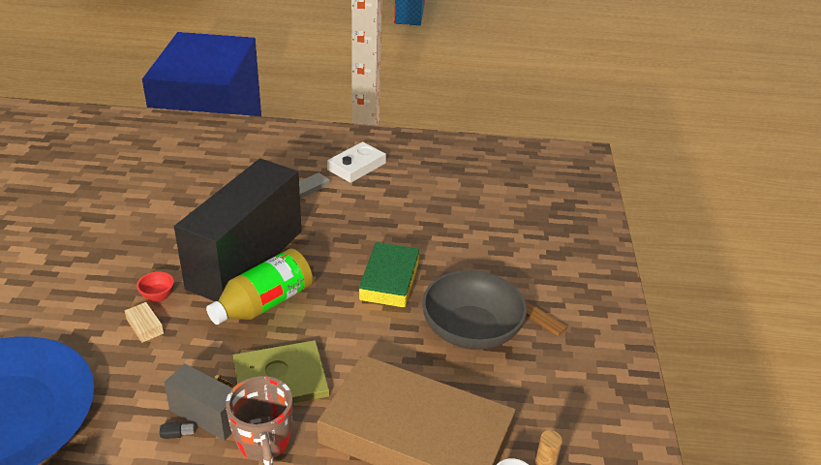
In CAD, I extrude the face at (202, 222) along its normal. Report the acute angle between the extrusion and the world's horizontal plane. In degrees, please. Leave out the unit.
90
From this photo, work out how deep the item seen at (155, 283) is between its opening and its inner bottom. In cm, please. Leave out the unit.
1.7
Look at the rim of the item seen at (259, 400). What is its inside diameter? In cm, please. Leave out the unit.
6.9
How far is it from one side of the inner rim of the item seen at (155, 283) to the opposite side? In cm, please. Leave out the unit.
4.7
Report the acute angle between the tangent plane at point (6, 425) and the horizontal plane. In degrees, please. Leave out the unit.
0
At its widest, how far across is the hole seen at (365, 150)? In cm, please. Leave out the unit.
3.0
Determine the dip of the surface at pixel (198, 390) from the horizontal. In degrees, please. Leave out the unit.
0
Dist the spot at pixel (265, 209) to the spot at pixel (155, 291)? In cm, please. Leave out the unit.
20.2
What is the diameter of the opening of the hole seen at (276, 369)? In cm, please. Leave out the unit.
3.1
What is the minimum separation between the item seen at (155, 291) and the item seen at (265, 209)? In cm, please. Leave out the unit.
1.3
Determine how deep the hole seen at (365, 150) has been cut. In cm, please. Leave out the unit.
0.3
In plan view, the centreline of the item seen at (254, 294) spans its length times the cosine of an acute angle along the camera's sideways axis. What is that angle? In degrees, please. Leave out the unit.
45
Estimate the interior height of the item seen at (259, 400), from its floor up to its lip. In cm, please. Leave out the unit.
6.3
